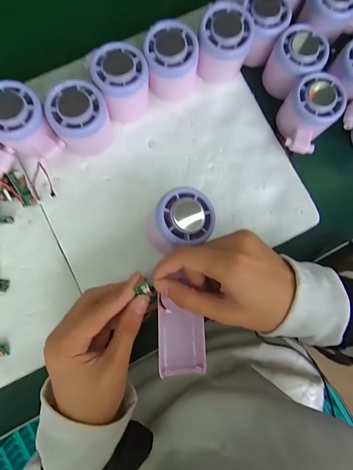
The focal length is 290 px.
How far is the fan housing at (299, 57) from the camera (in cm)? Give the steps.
Opposite edges: (319, 34), (264, 88)
Actual size ≈ 8.7 cm
Size in pixels = √((319 − 264)² + (88 − 34)²) = 77 px
Distance = focal length × actual size / size in pixels = 290 × 8.7 / 77 = 32.8 cm
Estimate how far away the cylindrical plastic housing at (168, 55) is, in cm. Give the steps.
Opposite edges: (171, 19), (171, 100)
Actual size ≈ 8.6 cm
Size in pixels = 100 − 19 = 81 px
Distance = focal length × actual size / size in pixels = 290 × 8.6 / 81 = 30.8 cm
